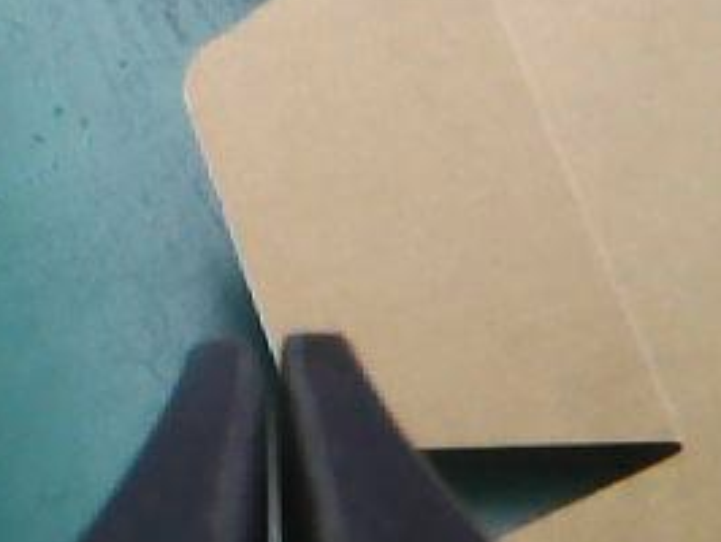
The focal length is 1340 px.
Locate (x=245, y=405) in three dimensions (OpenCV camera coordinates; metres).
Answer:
(-0.009, 0.010, 0.104)

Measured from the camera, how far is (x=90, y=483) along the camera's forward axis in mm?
414

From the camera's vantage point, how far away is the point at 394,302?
36.0 centimetres

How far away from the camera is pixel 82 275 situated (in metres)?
0.44

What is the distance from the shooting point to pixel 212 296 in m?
0.44

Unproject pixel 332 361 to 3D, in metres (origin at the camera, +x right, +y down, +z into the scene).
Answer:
(-0.002, 0.007, 0.114)

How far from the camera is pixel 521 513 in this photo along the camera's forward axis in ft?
1.36

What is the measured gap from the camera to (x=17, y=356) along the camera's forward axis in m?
0.43

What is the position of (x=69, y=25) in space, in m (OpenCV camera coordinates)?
(-0.108, -0.090, 0.485)

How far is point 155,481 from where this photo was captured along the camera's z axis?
3.67 inches

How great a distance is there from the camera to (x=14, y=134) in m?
0.46

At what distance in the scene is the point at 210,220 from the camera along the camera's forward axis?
452 mm
